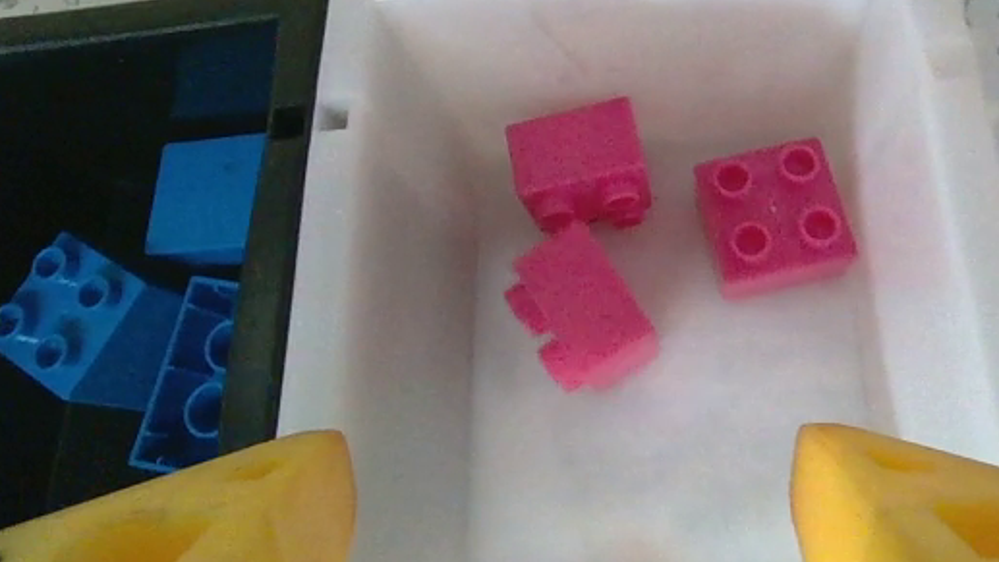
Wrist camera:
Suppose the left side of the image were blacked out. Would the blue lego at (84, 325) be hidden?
yes
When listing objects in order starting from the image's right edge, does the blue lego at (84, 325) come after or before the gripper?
after
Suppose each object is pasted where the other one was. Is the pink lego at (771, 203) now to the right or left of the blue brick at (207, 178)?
left
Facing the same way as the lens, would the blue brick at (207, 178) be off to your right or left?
left
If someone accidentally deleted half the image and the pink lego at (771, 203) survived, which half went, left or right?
left
